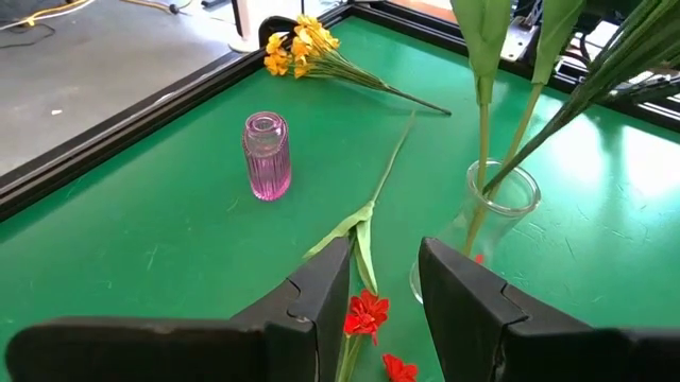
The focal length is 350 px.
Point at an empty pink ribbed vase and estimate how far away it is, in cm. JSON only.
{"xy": [266, 159], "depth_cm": 33.9}
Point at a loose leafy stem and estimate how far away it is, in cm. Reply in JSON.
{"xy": [371, 202], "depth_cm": 38.6}
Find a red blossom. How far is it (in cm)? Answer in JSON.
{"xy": [366, 316], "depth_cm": 27.8}
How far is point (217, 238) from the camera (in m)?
0.35
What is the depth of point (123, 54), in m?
2.20
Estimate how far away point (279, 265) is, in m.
0.33
